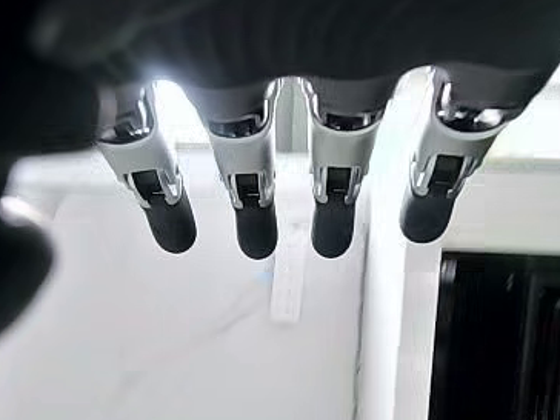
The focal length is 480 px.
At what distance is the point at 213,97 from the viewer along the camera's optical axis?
0.295ft

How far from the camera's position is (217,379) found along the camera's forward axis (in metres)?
0.769

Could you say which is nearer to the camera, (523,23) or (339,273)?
(523,23)

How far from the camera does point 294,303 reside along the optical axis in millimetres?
765

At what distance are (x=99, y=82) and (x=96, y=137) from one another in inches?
0.83

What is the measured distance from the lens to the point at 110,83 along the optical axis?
0.231 feet

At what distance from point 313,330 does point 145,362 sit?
0.286 meters

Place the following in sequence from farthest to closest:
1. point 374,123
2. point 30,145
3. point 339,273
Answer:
point 339,273 > point 374,123 > point 30,145

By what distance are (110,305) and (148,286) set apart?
7.4cm

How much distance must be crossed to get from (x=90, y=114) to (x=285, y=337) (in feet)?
2.397

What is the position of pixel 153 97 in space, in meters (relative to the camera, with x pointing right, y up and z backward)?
(-0.030, 0.026, -0.120)

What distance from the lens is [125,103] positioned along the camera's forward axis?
0.355 feet

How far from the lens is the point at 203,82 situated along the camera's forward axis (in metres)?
0.074

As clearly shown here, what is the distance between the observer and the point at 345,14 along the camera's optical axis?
0.214ft

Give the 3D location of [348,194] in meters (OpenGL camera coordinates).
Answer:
(0.022, 0.004, -0.156)

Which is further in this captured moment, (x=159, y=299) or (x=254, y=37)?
(x=159, y=299)

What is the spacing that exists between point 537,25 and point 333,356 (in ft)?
2.414

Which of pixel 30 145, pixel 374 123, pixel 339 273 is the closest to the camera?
pixel 30 145

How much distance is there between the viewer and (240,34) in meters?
0.065

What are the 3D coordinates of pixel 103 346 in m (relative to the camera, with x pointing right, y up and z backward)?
(-0.297, -0.231, -0.787)

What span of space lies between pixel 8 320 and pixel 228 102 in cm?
5.5

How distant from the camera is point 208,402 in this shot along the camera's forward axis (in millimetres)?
766

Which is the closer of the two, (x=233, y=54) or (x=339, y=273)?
(x=233, y=54)
